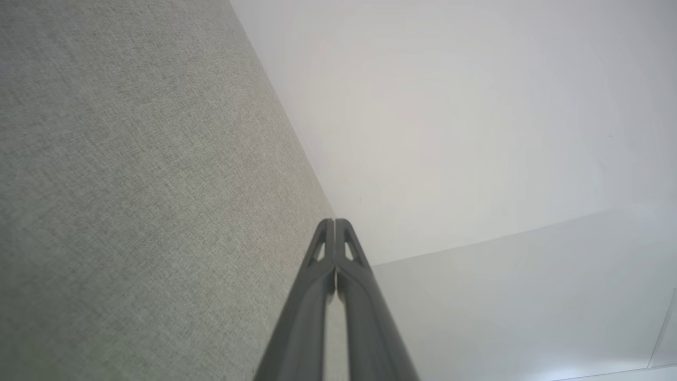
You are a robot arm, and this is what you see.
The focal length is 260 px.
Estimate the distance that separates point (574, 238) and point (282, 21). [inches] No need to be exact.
Approximately 34 inches
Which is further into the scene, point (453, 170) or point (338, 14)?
Point (453, 170)
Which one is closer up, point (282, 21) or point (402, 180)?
Point (282, 21)
